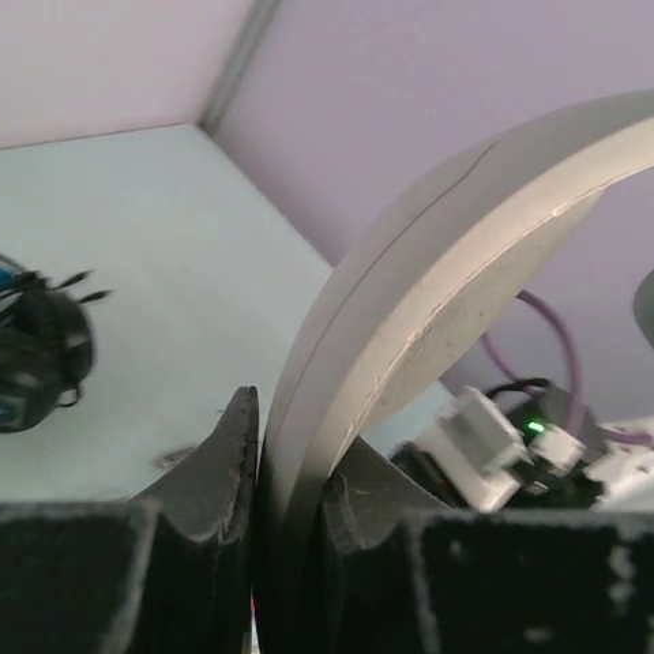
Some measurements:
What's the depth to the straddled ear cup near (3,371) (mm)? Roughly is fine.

487 mm

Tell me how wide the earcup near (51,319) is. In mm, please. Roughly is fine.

50 mm

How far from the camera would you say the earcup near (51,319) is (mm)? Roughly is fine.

534 mm

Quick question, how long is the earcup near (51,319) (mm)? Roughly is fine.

89 mm

